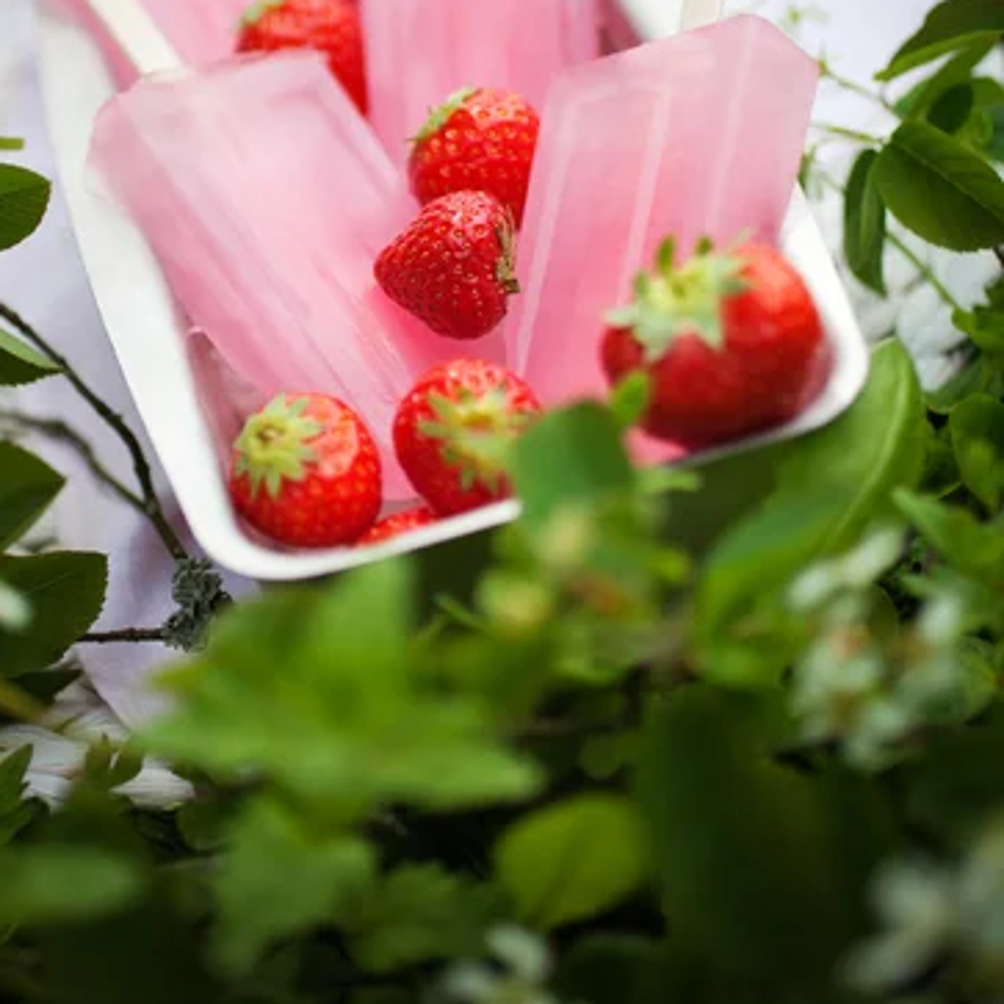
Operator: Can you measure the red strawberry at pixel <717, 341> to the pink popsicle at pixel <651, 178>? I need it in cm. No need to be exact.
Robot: 7 centimetres.
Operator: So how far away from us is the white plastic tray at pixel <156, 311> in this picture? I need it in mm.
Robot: 607 millimetres.
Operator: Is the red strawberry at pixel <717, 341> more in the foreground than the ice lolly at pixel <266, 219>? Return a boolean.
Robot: True
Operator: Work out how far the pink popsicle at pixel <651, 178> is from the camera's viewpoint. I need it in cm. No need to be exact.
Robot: 58 centimetres.
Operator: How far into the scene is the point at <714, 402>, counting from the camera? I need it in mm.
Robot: 533 millimetres.
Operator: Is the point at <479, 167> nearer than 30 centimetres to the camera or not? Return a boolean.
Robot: False
